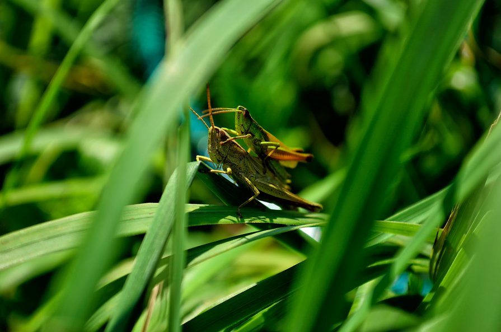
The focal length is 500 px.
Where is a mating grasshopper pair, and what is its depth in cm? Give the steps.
Position in the image: (250, 165)
Endpoints: (191, 109), (317, 211)
Apparent size = √((317 − 191)² + (211 − 109)²) = 162 px
Actual size ≈ 3.1 cm
Depth = focal length × actual size ÷ apparent size = 500 × 3.1 ÷ 162 = 9.6 cm
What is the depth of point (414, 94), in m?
0.05
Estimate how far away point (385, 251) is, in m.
0.09
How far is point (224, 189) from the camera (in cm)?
8.7
